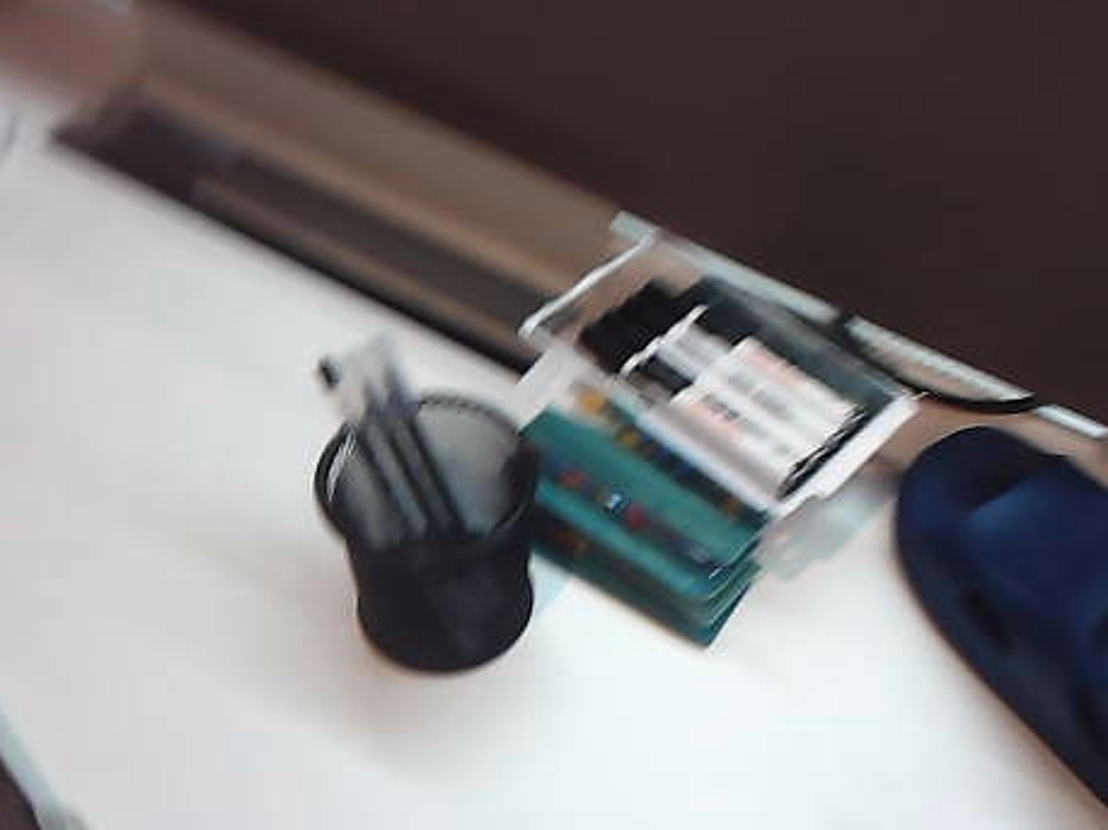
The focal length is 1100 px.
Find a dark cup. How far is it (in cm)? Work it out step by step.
Position in the image: (443, 596)
Endpoints: (352, 565), (531, 503)
Span in pixels = √((531 - 352)² + (565 - 503)²) = 189 px
Real span ≈ 7.8 cm
Distance = focal length × real span / span in pixels = 1100 × 7.8 / 189 = 45.4 cm
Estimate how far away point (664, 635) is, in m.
0.536
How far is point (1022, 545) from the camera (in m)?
0.522
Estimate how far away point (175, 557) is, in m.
0.537
